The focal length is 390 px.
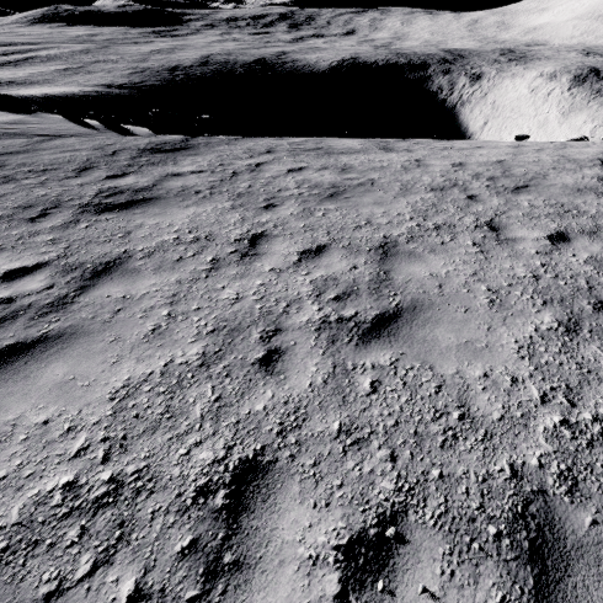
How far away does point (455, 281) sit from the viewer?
208 inches

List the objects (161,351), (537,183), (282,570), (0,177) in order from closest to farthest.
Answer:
(282,570), (161,351), (537,183), (0,177)

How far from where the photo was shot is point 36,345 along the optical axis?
462 centimetres

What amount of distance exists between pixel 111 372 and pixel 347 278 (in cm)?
301

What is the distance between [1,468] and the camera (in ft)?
11.3

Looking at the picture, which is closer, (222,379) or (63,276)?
(222,379)

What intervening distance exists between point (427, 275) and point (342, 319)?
158 centimetres

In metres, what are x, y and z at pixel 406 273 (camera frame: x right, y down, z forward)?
(1.51, -0.41, 5.47)

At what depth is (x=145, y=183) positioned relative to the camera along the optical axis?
8759 millimetres

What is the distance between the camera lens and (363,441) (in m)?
3.42

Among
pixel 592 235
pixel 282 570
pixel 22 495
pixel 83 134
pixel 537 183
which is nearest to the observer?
pixel 282 570

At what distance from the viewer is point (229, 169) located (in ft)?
31.1

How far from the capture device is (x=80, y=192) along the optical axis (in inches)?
331

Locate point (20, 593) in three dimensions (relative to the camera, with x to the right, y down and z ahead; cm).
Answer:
(-172, 179, 274)

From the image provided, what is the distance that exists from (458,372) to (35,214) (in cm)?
773

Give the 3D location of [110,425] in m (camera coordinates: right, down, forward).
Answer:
(-1.66, 1.06, 3.71)

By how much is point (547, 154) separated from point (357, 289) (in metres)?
9.16

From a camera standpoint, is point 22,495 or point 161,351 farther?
point 161,351

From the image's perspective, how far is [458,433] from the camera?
3410 mm

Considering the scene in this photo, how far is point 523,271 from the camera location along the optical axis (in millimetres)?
5405

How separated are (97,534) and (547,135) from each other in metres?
77.2

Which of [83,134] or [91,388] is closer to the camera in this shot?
[91,388]

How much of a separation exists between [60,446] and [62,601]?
121 centimetres
